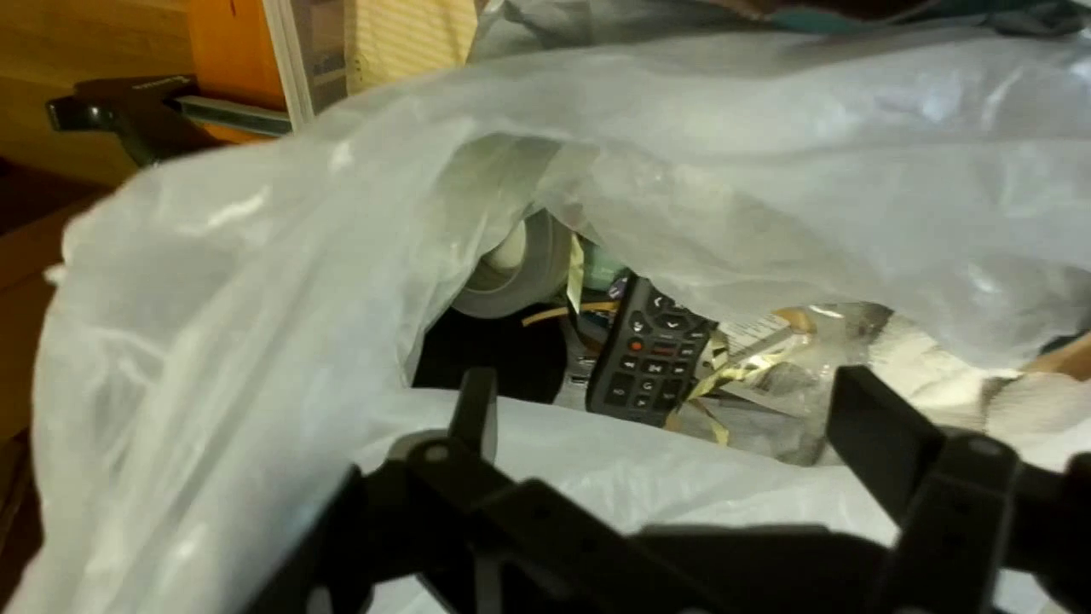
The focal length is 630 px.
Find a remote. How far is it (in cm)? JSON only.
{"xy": [649, 358], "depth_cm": 29.5}
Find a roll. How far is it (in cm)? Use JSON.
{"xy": [533, 277], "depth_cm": 27.6}
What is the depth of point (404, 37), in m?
0.476
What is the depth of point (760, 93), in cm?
15.2
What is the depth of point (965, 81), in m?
0.149
